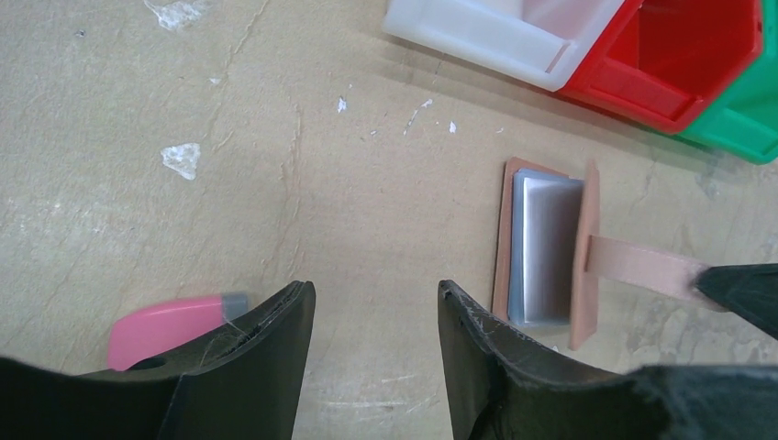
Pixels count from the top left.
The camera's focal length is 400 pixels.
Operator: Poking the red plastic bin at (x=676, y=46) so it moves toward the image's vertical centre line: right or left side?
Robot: Right
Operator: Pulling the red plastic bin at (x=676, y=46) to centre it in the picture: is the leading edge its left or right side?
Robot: Left
